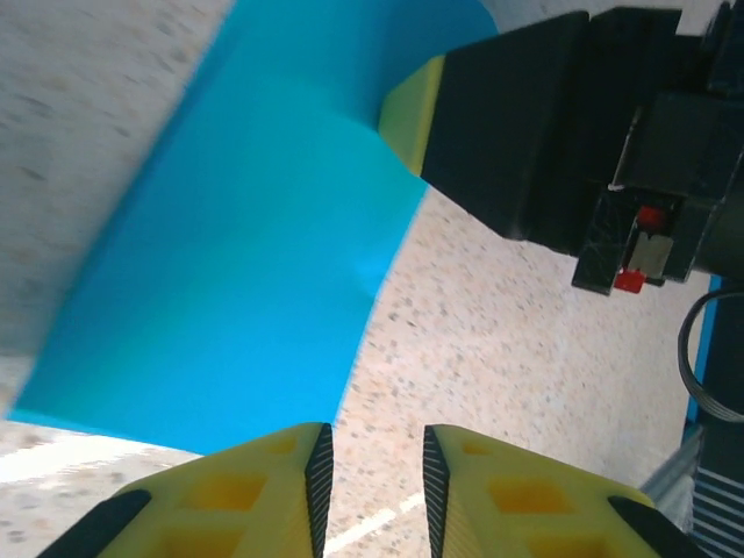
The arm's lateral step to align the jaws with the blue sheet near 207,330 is 2.1 inches left.
